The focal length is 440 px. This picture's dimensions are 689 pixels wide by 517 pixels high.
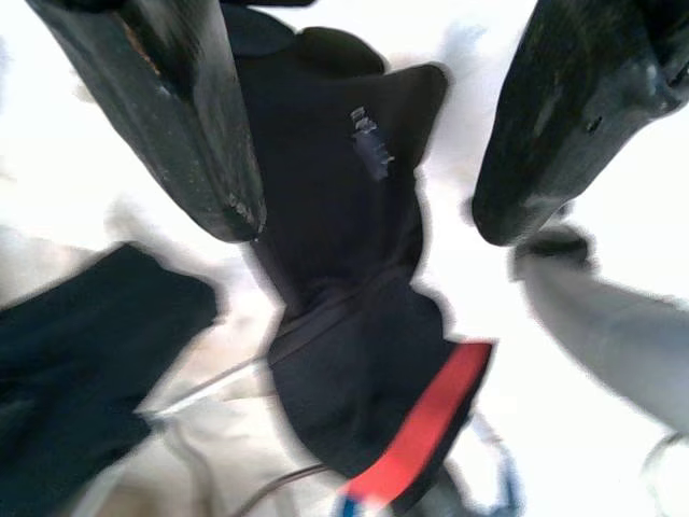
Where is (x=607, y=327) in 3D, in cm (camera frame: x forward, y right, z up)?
(32.2, 19.3, -5.7)

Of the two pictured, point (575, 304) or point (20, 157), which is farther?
point (20, 157)

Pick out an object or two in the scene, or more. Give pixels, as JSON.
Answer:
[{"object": "garment", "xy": [346, 214]}]

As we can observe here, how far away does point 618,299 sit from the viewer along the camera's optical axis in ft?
1.100

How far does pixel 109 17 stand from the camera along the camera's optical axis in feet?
0.237

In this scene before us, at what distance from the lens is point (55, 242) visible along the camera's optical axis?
898 mm

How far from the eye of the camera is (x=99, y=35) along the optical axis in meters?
0.075

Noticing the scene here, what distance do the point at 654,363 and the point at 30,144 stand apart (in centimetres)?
103.4

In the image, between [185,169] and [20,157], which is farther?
[20,157]

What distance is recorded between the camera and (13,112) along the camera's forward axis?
838 mm

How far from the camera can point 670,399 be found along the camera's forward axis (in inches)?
10.54

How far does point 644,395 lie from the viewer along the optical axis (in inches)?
11.32

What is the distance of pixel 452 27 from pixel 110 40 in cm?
72.0

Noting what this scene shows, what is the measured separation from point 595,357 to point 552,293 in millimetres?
83

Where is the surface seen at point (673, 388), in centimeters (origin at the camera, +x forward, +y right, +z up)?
(26.4, 19.8, -8.4)

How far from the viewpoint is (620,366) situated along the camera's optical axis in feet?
0.997

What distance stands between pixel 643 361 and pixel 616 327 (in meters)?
0.034
